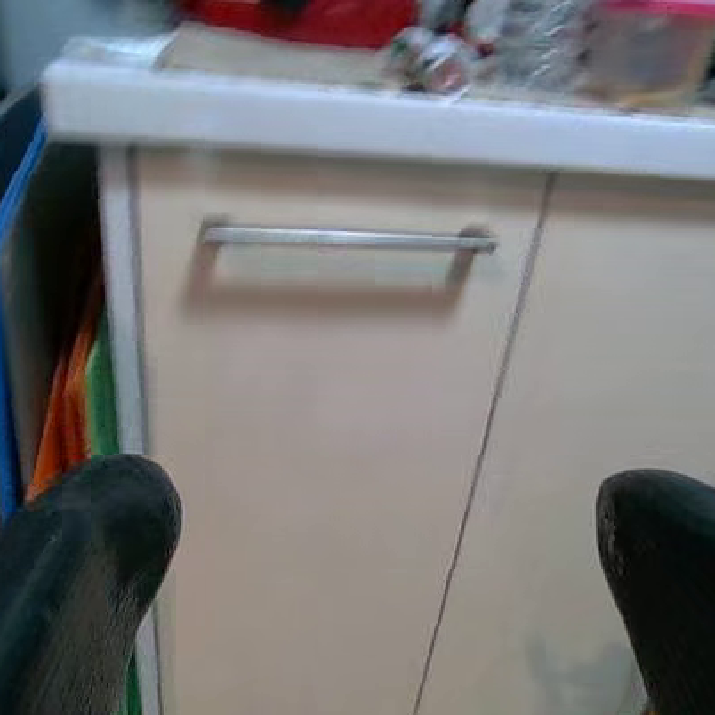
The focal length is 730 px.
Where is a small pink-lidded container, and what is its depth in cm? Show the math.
Pixel: (648, 45)
Endpoints: (587, 54), (710, 54)
Span in pixels = 710 − 587 = 123 px
True span ≈ 8.4 cm
Distance = focal length × true span ÷ span in pixels = 730 × 8.4 ÷ 123 = 49.9 cm
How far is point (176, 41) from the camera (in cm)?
60.2
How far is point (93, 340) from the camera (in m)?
0.507
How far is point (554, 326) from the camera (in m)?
0.571
